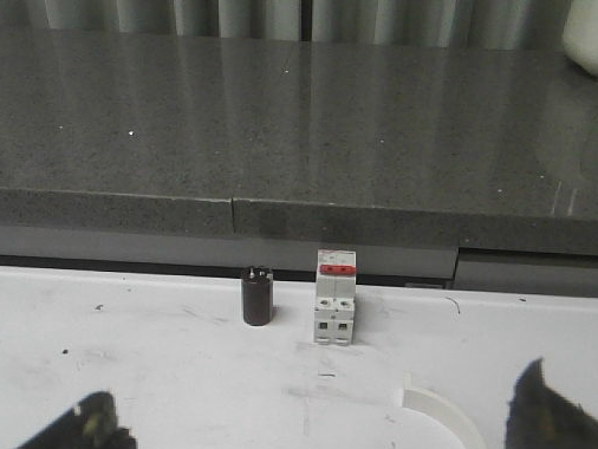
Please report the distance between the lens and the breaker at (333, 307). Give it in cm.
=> 51
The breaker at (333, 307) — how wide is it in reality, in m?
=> 0.03
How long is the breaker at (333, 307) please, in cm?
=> 8
